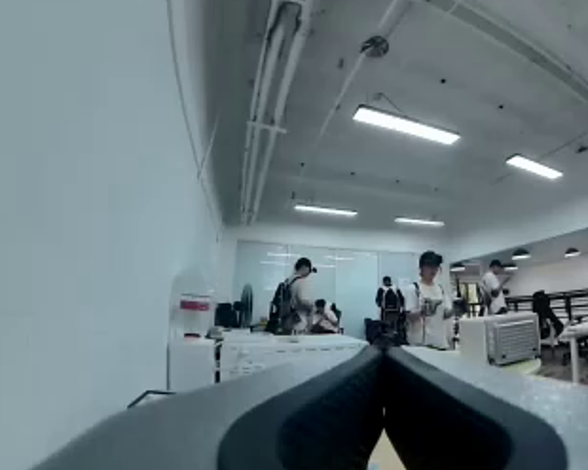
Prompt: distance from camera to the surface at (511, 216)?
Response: 451 centimeters.

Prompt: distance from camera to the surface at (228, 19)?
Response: 205 centimeters.

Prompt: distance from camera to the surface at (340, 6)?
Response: 217 centimeters.

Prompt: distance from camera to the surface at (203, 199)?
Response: 303 centimeters.

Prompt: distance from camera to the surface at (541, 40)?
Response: 172 centimeters.

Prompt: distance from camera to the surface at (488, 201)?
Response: 505 centimeters.

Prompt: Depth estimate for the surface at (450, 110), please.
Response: 327 centimeters.

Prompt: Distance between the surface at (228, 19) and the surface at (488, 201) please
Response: 564 centimeters.

